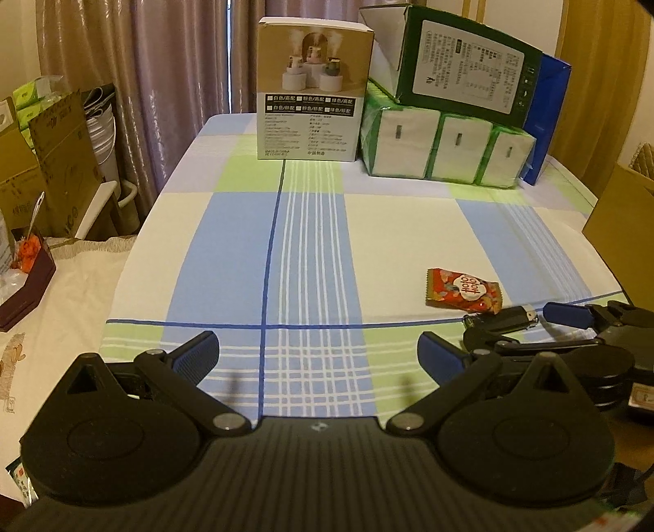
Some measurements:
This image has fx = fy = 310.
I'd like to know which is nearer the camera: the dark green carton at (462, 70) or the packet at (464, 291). the packet
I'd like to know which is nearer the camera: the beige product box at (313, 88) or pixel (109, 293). the beige product box at (313, 88)
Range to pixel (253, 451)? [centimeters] approximately 5.0cm
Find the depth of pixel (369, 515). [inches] approximately 1.4in
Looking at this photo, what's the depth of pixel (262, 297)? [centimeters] approximately 23.0cm
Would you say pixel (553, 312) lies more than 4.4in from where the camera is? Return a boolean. true
